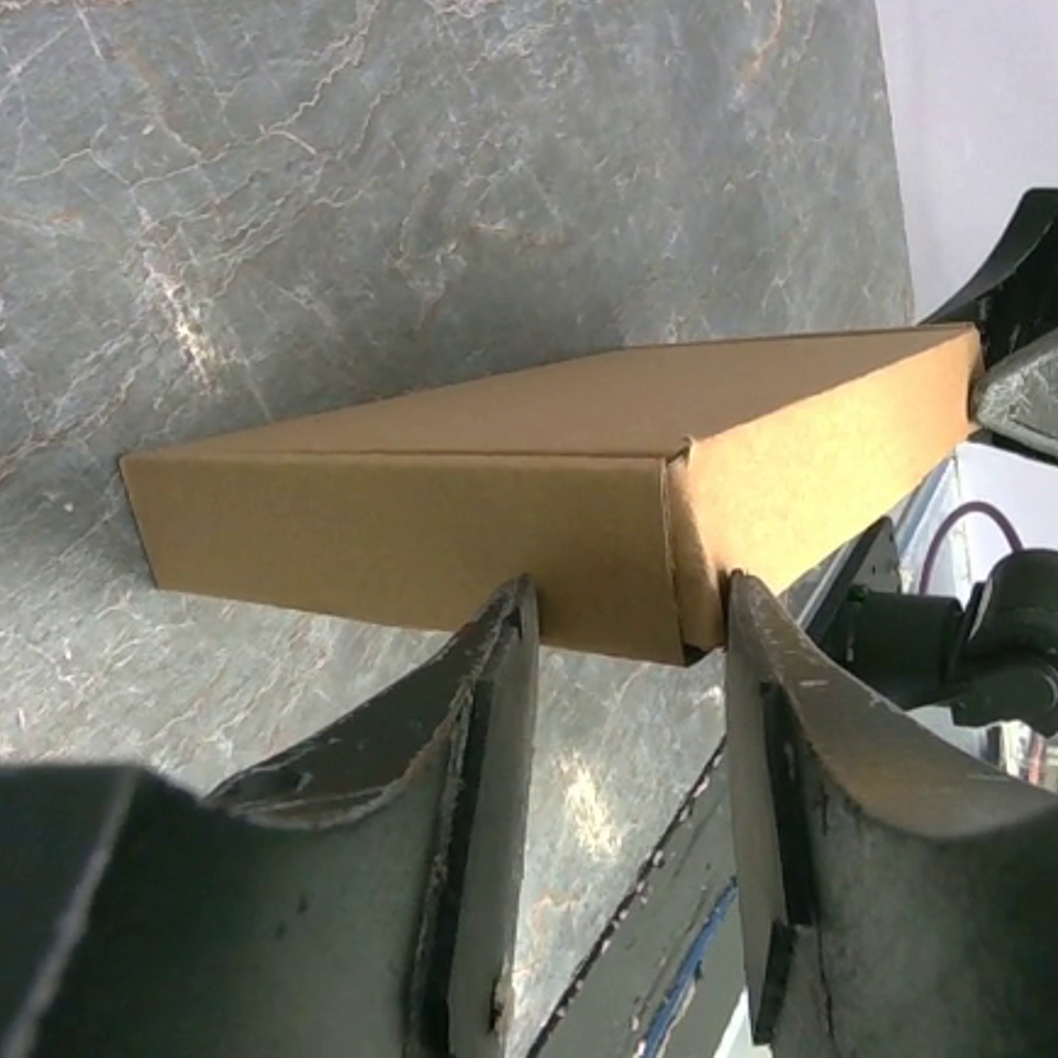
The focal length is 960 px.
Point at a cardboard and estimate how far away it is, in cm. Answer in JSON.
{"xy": [635, 474], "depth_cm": 13.5}
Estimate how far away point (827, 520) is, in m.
0.180
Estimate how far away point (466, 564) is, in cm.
15.6
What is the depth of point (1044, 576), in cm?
48.5
